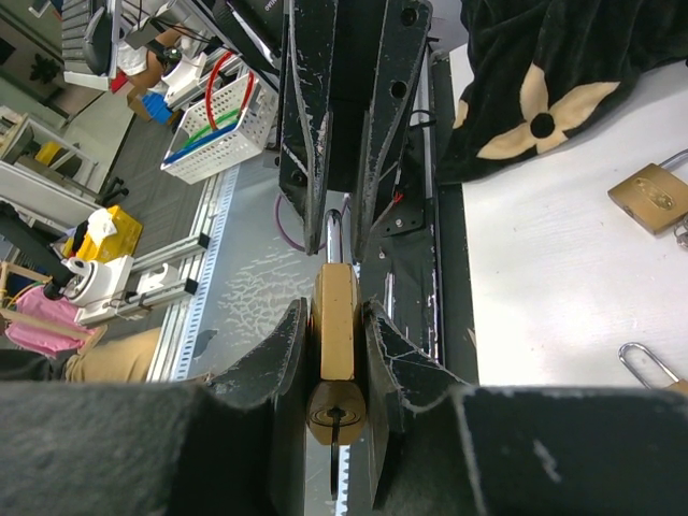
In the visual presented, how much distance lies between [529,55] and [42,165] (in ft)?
15.50

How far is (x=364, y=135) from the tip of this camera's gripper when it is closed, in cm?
8.2

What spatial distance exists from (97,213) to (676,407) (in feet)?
11.90

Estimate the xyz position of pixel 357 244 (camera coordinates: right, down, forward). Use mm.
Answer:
(6, -6, 174)

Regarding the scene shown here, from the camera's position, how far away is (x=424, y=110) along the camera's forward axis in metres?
0.69

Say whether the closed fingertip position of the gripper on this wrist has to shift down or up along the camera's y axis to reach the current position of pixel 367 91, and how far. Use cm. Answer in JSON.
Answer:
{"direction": "up", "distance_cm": 9.9}

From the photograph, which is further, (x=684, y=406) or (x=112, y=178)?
(x=112, y=178)

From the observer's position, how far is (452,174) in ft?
1.93

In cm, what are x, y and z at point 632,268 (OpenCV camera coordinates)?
(28.6, 0.9, 41.1)

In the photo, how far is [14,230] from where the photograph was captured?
82.9cm

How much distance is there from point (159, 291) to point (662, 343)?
2.739 ft

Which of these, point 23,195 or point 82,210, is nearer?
point 23,195

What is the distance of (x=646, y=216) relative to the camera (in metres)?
0.41

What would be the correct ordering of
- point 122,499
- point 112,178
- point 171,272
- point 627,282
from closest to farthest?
point 122,499 < point 627,282 < point 171,272 < point 112,178

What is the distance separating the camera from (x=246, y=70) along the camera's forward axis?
1.02 meters

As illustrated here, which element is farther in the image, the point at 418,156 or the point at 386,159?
the point at 418,156

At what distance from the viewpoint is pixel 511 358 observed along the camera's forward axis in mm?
440

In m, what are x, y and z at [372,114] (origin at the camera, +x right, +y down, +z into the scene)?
(0.013, -0.064, 0.185)

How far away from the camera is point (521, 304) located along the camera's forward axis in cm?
45.9

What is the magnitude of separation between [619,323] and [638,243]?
0.283 feet

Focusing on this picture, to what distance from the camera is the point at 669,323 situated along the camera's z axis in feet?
1.23

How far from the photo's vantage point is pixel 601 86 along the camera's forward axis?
18.40 inches

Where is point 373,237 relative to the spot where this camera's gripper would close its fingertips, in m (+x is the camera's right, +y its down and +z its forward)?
(0.046, -0.050, 0.473)

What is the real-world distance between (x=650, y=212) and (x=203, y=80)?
48.30 inches

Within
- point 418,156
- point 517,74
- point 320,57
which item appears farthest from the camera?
point 418,156

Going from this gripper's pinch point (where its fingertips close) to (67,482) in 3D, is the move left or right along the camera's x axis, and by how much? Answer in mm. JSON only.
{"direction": "left", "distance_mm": 18}

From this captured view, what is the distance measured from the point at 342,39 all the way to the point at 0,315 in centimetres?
301.2
